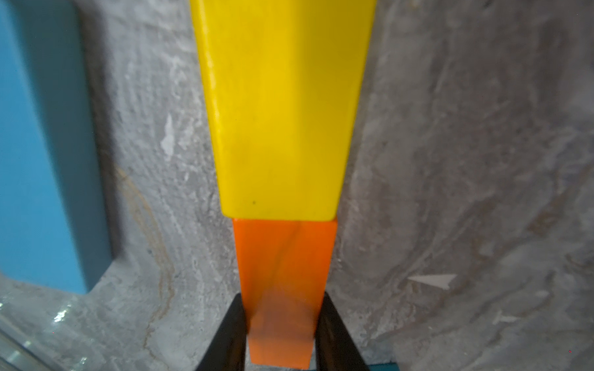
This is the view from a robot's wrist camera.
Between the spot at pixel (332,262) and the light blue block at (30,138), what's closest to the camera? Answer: The light blue block at (30,138).
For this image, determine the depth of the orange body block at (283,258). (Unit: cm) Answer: 6.5 cm.
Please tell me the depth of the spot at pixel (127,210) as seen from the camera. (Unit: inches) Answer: 2.9 in.
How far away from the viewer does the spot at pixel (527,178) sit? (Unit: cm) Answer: 7.1 cm.
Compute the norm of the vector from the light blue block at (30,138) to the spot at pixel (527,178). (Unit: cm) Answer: 13.2 cm.
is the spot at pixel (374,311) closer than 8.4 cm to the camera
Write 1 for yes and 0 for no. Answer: 0
